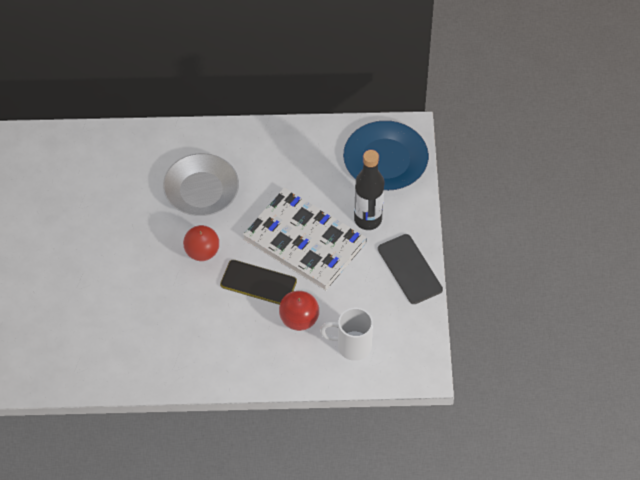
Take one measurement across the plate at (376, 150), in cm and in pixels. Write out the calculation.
Actual span ≈ 18.3 cm
Endpoints: (347, 139), (425, 169)
Span in pixels = sqrt((425 - 347)^2 + (169 - 139)^2) = 84 px
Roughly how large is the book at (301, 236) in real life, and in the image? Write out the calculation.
Actual span ≈ 21.9 cm
Endpoints: (262, 212), (347, 265)
Span in pixels = sqrt((347 - 262)^2 + (265 - 212)^2) = 100 px
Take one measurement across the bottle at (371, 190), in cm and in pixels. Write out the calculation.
Actual span ≈ 5.8 cm
Endpoints: (355, 189), (383, 191)
Span in pixels = sqrt((383 - 355)^2 + (191 - 189)^2) = 28 px
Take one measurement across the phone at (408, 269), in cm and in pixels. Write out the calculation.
Actual span ≈ 7.6 cm
Endpoints: (395, 278), (425, 259)
Span in pixels = sqrt((425 - 395)^2 + (278 - 259)^2) = 36 px
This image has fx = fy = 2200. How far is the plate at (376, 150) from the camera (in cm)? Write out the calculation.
Distance from the camera = focal length * actual span / span in pixels = 2200 * 18.3 / 84 = 479.3 cm
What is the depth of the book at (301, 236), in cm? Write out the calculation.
Distance from the camera = focal length * actual span / span in pixels = 2200 * 21.9 / 100 = 481.8 cm
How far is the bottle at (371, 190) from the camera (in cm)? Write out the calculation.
Distance from the camera = focal length * actual span / span in pixels = 2200 * 5.8 / 28 = 455.7 cm
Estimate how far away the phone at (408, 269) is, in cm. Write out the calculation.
Distance from the camera = focal length * actual span / span in pixels = 2200 * 7.6 / 36 = 464.4 cm
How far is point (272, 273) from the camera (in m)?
4.558
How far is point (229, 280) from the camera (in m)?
4.548
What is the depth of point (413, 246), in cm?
459.7
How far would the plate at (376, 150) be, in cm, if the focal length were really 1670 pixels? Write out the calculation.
Distance from the camera = focal length * actual span / span in pixels = 1670 * 18.3 / 84 = 363.8 cm
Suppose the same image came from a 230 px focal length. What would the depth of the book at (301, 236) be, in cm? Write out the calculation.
Distance from the camera = focal length * actual span / span in pixels = 230 * 21.9 / 100 = 50.4 cm
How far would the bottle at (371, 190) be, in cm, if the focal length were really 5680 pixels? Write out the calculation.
Distance from the camera = focal length * actual span / span in pixels = 5680 * 5.8 / 28 = 1176.6 cm
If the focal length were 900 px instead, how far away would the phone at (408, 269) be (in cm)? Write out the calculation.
Distance from the camera = focal length * actual span / span in pixels = 900 * 7.6 / 36 = 190.0 cm
